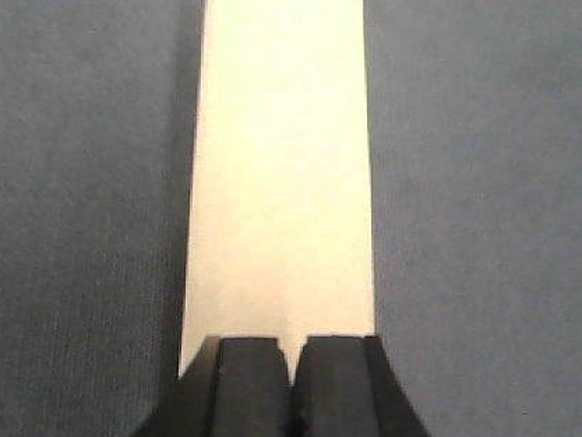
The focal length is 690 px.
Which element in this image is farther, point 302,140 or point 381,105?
point 381,105

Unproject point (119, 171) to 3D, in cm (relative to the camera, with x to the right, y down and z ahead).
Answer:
(-9.2, -2.5, 36.9)

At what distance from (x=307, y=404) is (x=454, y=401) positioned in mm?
277

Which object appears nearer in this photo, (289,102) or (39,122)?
(289,102)

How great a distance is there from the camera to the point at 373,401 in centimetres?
9.5

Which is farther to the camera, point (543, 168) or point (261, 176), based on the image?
point (543, 168)

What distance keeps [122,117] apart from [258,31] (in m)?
0.164

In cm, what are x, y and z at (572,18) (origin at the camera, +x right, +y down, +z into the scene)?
(18.4, -13.0, 45.1)

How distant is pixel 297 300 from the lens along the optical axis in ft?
0.687

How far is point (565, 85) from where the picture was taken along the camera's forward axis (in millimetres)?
430

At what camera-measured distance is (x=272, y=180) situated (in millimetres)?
221

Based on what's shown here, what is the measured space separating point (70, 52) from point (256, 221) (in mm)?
231

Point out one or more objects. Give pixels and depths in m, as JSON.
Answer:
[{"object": "package", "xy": [284, 147], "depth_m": 0.225}]

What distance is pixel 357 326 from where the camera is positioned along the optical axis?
207 mm

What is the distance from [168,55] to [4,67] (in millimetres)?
91

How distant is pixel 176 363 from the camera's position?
339mm

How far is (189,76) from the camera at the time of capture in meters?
0.398

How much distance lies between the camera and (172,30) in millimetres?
409
